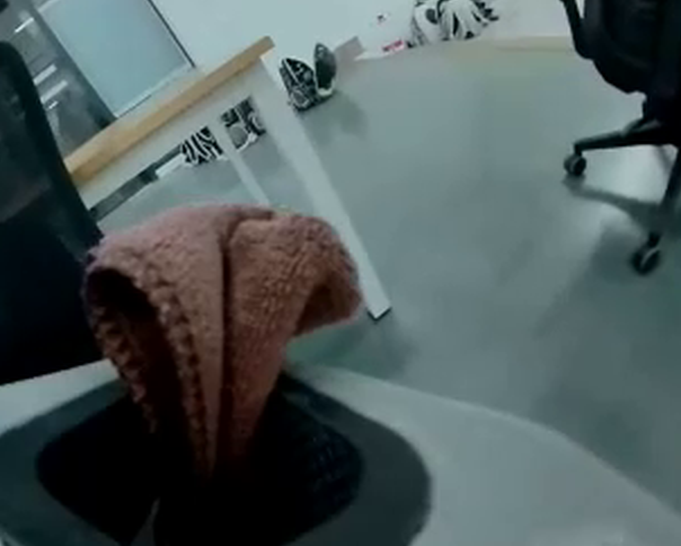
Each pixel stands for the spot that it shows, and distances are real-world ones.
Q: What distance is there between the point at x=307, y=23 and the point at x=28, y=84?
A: 9.5 ft.
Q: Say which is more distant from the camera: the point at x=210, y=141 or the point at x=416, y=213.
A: The point at x=210, y=141.
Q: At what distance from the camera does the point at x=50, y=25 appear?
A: 5.3 ft.
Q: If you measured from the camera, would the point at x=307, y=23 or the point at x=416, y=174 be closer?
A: The point at x=416, y=174.
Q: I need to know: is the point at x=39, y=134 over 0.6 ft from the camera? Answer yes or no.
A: Yes.
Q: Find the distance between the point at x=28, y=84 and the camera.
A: 0.9 ft.
